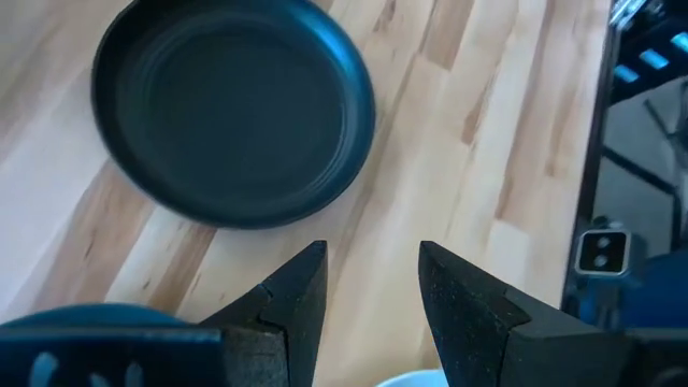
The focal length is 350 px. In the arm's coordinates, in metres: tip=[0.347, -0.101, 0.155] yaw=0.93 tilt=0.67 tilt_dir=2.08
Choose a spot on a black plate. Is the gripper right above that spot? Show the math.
Black plate: pixel (234, 105)
Going straight down, the gripper lands at: (292, 275)
Error right in the image ~ -0.052 m
Error up in the image ~ 0.126 m
Image right, in the arm's axes = (cos(yaw), sin(yaw)) = (cos(0.93), sin(0.93)) = (0.598, 0.802)
Image up, in the arm's axes = (-sin(yaw), cos(yaw)) = (-0.802, 0.598)
Move = error right * image right + error up * image up = -0.052 * (0.598, 0.802) + 0.126 * (-0.802, 0.598) = (-0.132, 0.034) m
Target = tip + move = (0.347, -0.101) + (-0.132, 0.034) = (0.215, -0.067) m
Length of the move = sqrt((-0.132)**2 + 0.034**2) = 0.136 m
Lined up (within 0.02 m)? 0.136 >= 0.02, so no
